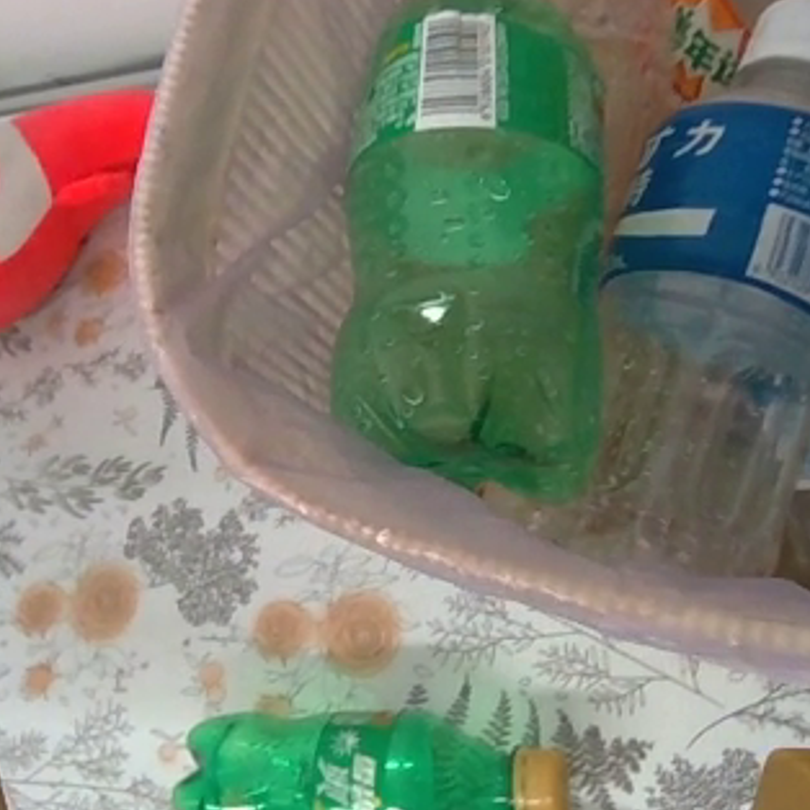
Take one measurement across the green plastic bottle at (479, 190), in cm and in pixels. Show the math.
True size ≈ 5.7 cm
Edges: (346, 184), (601, 197)
Size in pixels = √((601 - 346)² + (197 - 184)²) = 255 px
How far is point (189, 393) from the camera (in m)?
0.175
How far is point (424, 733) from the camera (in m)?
0.396
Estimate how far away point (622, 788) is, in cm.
41.1
